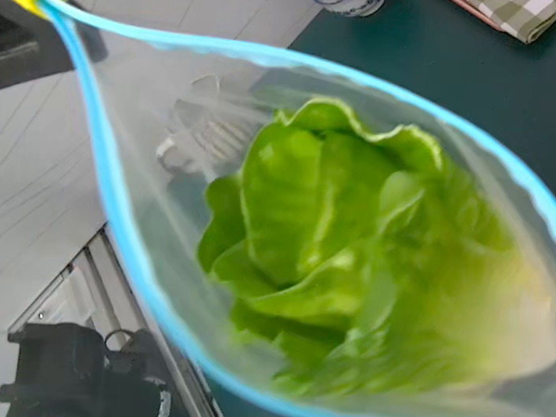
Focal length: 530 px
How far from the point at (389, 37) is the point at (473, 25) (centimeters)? Approx. 11.7 centimeters.
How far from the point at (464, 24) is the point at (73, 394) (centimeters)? Approx. 52.1 centimeters.
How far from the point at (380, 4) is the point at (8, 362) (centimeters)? Approx. 54.6 centimeters.
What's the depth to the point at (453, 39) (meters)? Approx. 0.595 meters.
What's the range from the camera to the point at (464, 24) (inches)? Approx. 23.4 inches.
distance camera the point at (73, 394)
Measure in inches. Approx. 19.5 inches.
